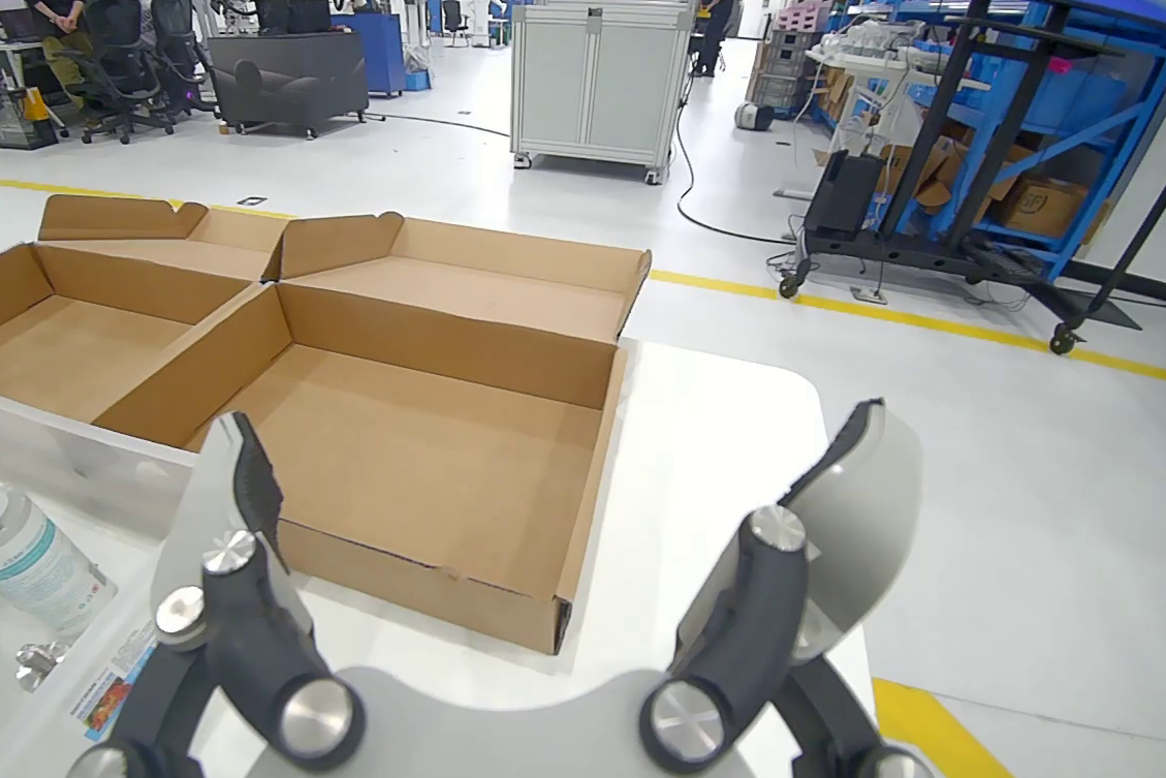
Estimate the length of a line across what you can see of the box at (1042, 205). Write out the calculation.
Physical span ≈ 19.4 cm
Edge pixels: (1036, 234), (1049, 177)
Span in pixels = √((1049 − 1036)² + (234 − 177)²) = 58 px
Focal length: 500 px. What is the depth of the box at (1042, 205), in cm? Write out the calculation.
Distance = focal length × physical span ÷ span in pixels = 500 × 19.4 ÷ 58 = 167.2 cm
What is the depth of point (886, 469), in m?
0.083
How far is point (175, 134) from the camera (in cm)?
338.1
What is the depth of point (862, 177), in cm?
155.1
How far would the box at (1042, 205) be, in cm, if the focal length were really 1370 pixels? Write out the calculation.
Distance = focal length × physical span ÷ span in pixels = 1370 × 19.4 ÷ 58 = 458.2 cm
